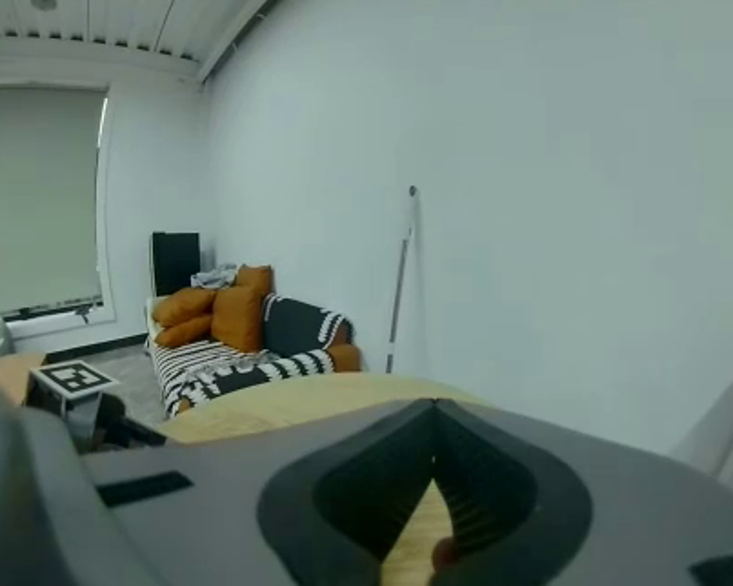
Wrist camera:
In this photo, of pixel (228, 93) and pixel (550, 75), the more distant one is pixel (228, 93).
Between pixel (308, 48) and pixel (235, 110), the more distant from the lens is pixel (235, 110).
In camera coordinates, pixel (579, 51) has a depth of 38.5 cm.
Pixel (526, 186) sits 56.7 cm from the camera.
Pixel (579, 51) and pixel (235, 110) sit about 230.4 cm from each other.
